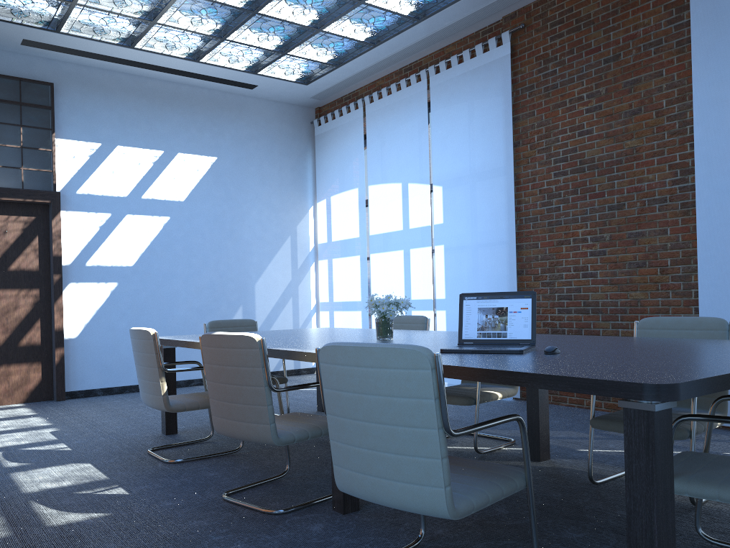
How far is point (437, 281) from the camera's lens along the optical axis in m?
7.43

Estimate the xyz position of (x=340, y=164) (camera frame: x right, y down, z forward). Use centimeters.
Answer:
(-35, -155, 907)

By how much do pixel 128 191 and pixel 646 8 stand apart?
604 cm

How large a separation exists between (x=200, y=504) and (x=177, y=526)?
0.33m

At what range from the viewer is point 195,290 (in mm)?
8476

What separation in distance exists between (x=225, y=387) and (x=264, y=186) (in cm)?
620

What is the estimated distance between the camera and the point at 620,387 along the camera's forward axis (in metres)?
1.85

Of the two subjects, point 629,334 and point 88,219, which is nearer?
point 629,334

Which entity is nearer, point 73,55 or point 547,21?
point 547,21

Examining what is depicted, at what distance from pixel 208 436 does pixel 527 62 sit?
4723 millimetres

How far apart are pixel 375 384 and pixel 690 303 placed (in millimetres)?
4012

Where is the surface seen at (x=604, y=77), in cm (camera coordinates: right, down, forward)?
(216, -177, 581)

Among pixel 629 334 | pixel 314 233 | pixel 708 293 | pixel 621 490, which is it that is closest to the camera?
pixel 621 490

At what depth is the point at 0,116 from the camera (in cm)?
719

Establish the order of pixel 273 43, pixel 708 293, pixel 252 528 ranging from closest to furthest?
pixel 252 528 < pixel 708 293 < pixel 273 43

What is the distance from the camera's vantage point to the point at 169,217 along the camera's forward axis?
8324 millimetres

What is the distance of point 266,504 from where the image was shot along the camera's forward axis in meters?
3.33

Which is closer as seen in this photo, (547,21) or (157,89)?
(547,21)

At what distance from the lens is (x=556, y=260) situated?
6.20 metres

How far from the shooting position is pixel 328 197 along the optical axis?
30.5ft

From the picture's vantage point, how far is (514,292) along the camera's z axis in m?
3.15

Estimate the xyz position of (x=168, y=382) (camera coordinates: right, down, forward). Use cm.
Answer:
(-163, 90, 525)

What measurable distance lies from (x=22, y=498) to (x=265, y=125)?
21.7 ft
